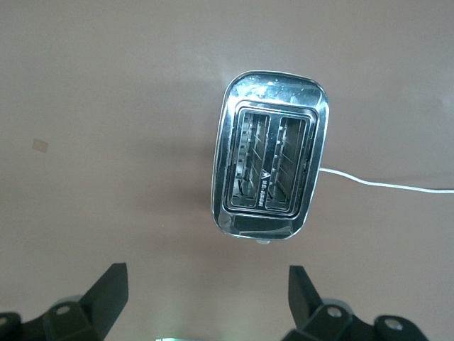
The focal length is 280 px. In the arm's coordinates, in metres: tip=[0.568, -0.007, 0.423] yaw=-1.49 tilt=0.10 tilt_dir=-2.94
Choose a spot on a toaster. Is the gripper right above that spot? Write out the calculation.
Toaster: pixel (272, 164)
Where the gripper would land: (217, 176)
Error right in the image ≈ 0.081 m
Error up in the image ≈ 0.017 m
Image right, in the arm's axes = (cos(yaw), sin(yaw)) = (cos(-1.49), sin(-1.49)) = (0.081, -0.997)
Image up, in the arm's axes = (-sin(yaw), cos(yaw)) = (0.997, 0.081)
Move = error right × image right + error up × image up = 0.081 × (0.081, -0.997) + 0.017 × (0.997, 0.081) = (0.024, -0.079) m
Target = tip + move = (0.568, -0.007) + (0.024, -0.079) = (0.592, -0.086) m
Distance to move = √(0.024² + (-0.079)²) = 0.083 m
Lined up (within 0.02 m)? 0.083 ≥ 0.02, so no
